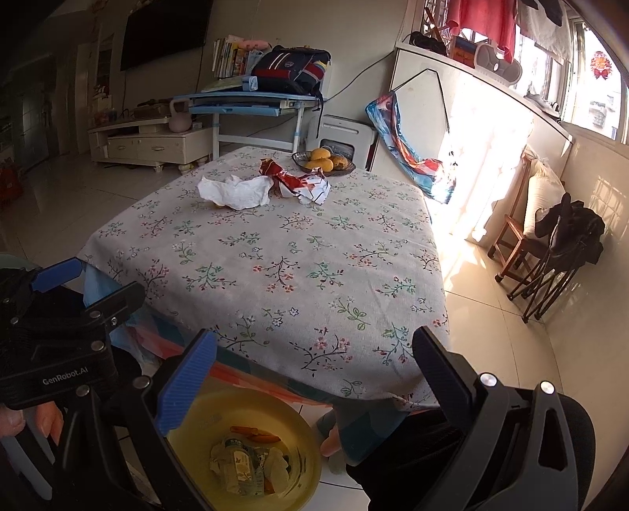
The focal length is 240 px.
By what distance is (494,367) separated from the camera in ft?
2.139

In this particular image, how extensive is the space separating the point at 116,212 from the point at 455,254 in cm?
196.4

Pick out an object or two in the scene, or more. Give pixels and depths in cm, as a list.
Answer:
- crumpled white tissue (238, 192): 32.3 cm
- flowered tablecloth (275, 267): 26.4 cm
- red-and-white wrapper (301, 182): 36.4 cm
- yellow basin (293, 429): 32.6 cm

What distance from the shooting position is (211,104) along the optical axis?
1.029 meters

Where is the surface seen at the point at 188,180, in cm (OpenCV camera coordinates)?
(-25.0, -16.6, 41.5)

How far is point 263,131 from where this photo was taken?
1.444m

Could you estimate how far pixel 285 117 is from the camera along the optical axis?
1356mm

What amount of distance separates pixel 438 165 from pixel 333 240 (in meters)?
1.095

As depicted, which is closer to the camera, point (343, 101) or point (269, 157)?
point (269, 157)

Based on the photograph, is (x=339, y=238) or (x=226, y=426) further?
(x=226, y=426)

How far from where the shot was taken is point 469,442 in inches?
1.53

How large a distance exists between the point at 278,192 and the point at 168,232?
207 mm

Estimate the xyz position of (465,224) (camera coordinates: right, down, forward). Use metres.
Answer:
(0.928, -0.242, 1.261)

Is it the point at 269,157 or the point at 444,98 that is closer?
the point at 269,157

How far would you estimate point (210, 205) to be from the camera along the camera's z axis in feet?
1.154

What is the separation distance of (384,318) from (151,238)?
300mm

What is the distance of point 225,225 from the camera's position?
31.5 centimetres

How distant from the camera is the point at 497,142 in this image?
2.962 ft
